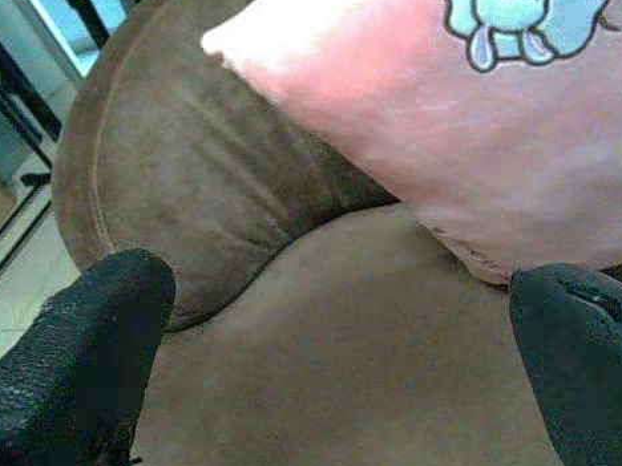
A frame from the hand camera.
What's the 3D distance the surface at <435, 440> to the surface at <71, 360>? 43 centimetres
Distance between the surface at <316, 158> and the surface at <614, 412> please 59 centimetres
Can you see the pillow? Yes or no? yes
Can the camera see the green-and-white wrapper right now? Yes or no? no
